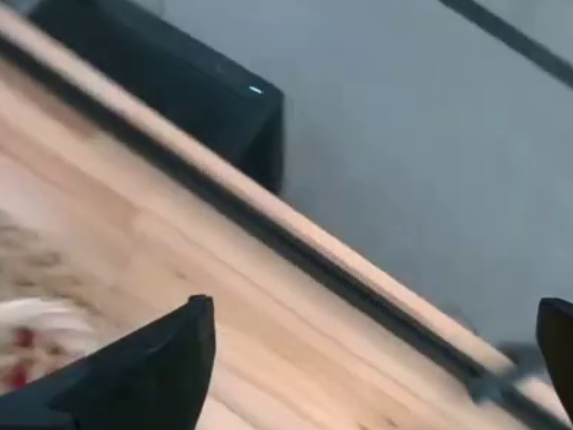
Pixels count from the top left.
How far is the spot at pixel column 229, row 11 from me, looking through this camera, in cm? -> 151.7 centimeters.
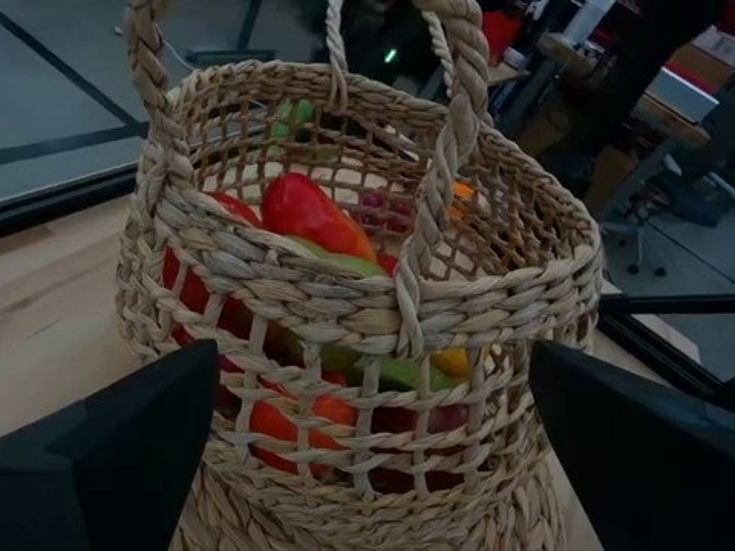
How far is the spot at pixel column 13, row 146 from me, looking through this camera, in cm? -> 163.7 centimeters.
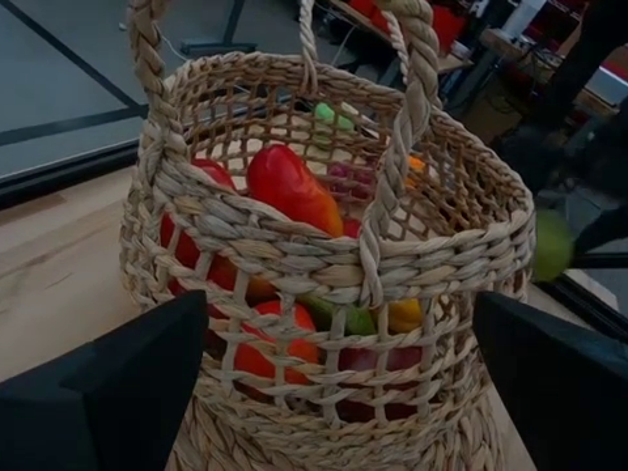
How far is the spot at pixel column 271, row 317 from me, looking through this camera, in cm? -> 19.4 centimeters.
